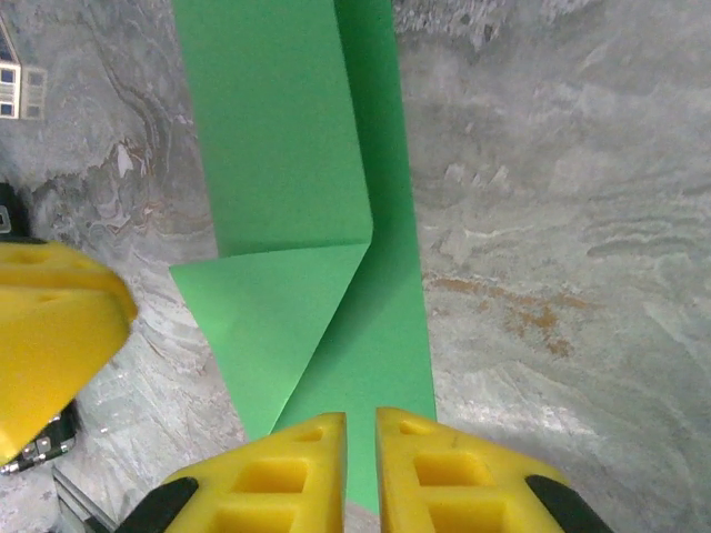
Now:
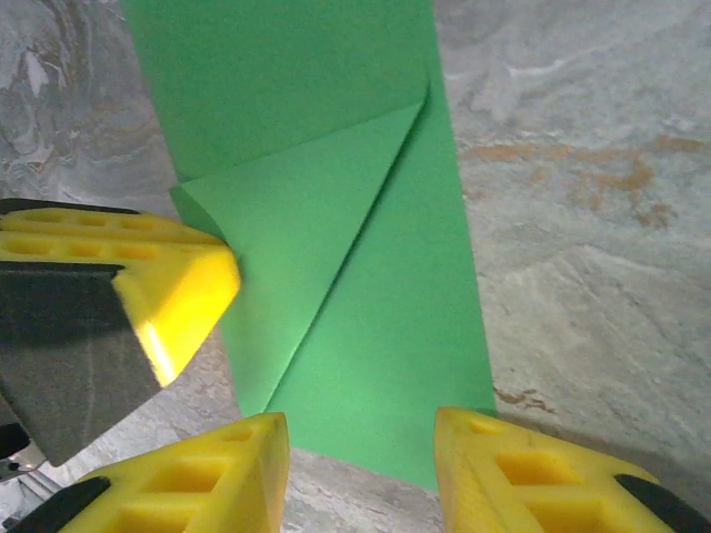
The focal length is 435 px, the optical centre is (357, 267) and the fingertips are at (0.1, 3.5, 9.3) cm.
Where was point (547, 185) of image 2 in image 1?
[490, 314]
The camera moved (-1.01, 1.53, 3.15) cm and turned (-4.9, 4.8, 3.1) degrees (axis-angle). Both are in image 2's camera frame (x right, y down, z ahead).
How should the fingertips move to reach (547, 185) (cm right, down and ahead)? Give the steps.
Same point in image 1: (490, 314)
Lens distortion: small
Without the rotation = (490, 314) rotated by (4.9, -4.8, -3.1) degrees = (452, 270)
Disparity in x = 452 − 547 = -95 px
Pixels from centre = 452 − 357 = 95 px
Depth = (focal length × move right − pixels from centre × move ahead) ÷ disparity = (435 × (-1.01) − 95 × 3.15) ÷ (-95) = (-439.35 − 299.25) ÷ (-95) = -738.6 ÷ (-95) = 7.8 cm
Right of the camera = (x − centre x) × depth ÷ focal length = (547 − 357) × 7.8 ÷ 435 = 3.4 cm
Down from the camera = (y − centre y) × depth ÷ focal length = (185 − 267) × 7.8 ÷ 435 = -1.5 cm
Offset = (right, down, depth) − fingertips = (3.4, -1.5, 7.8) − (0.1, 3.5, 9.3) = (3.3, -5.0, -1.5) cm
Is that point where the fingertips would close? no
